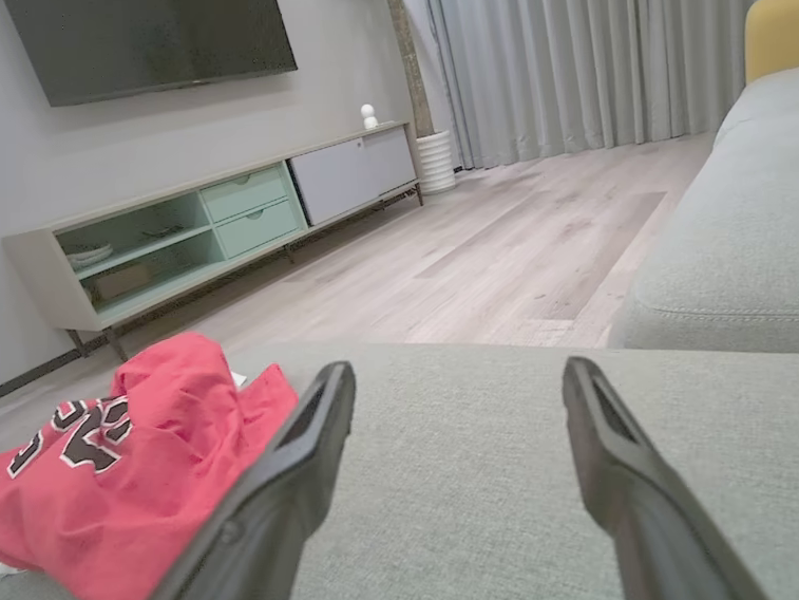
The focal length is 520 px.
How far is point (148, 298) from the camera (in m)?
1.855
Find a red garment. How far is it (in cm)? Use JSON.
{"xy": [106, 494], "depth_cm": 30.6}
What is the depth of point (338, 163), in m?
2.500
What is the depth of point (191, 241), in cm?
209.4
